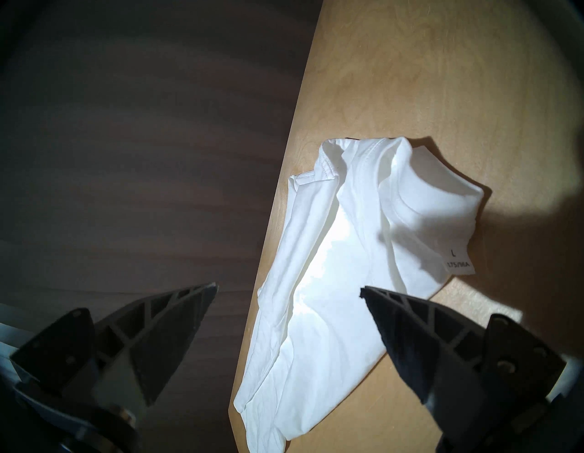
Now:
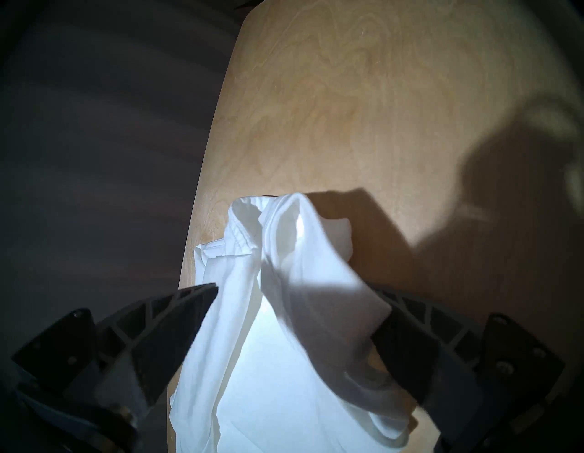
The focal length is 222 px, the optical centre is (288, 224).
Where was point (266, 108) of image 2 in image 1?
[352, 65]
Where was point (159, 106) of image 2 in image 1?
[249, 51]
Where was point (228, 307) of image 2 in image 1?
[313, 217]
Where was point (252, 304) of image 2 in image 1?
[330, 216]
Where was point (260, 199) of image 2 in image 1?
[343, 141]
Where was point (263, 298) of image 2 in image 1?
[338, 212]
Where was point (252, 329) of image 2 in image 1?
[327, 235]
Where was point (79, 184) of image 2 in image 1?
[183, 126]
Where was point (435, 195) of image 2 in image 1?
[463, 145]
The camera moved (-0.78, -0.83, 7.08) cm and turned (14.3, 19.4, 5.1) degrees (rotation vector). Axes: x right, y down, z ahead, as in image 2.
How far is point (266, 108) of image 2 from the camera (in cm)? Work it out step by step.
Match in image 1: (352, 65)
Lens distortion: too large to triangulate
Depth ≈ 19.9 cm
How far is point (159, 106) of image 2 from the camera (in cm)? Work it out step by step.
Match in image 1: (249, 51)
Lens distortion: too large to triangulate
Depth ≈ 62.7 cm
